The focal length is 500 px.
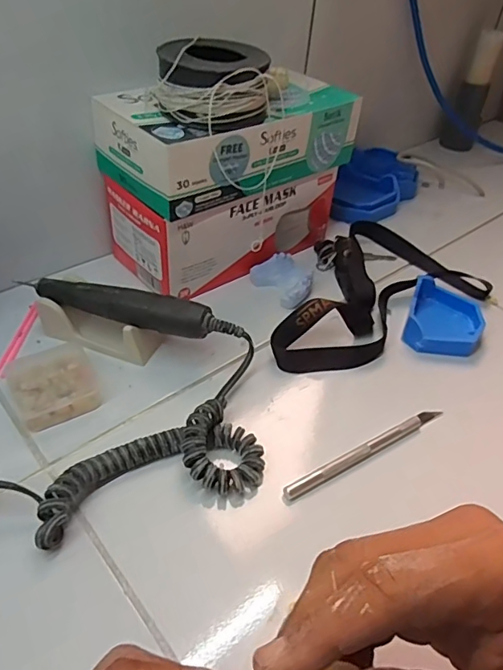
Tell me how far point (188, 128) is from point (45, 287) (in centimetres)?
16.6

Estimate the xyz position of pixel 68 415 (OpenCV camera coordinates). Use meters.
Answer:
(-0.128, 0.056, 0.349)

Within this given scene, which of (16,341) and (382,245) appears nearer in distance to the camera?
(16,341)

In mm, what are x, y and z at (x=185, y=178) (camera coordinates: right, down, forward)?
(-49, -115, 367)

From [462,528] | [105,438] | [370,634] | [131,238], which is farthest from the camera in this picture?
[131,238]

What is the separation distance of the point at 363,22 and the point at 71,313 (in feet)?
2.032

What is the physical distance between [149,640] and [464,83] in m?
0.768

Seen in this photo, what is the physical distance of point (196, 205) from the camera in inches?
15.31

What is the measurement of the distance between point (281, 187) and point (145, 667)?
1.230 ft

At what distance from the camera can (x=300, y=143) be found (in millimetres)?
423

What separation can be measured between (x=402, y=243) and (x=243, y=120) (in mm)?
238

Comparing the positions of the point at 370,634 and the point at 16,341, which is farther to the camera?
the point at 16,341

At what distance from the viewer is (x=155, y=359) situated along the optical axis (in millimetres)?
396

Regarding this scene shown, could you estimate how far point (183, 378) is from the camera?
38.7 centimetres

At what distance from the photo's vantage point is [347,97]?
43.7 centimetres

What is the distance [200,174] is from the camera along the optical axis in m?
0.374

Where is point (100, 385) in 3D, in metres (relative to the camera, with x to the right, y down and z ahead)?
(-0.113, 0.037, 0.372)

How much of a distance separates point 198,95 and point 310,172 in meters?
0.140

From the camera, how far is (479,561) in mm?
167

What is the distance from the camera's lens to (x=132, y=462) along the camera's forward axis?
0.315 m

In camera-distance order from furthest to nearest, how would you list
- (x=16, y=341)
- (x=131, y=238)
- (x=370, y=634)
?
(x=131, y=238) > (x=16, y=341) > (x=370, y=634)

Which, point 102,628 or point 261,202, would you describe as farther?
point 261,202

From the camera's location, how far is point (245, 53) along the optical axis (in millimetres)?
379
